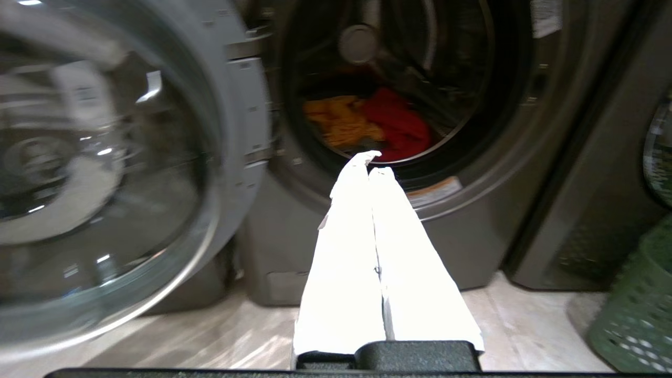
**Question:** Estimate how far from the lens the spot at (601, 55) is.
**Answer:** 57.8 cm

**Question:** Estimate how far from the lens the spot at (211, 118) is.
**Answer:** 47.3 cm

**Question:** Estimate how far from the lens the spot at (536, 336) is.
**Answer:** 84.6 cm

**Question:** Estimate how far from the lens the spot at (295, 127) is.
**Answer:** 60.6 cm

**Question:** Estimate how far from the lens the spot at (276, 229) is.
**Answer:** 71.7 cm

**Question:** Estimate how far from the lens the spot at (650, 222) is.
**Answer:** 77.3 cm

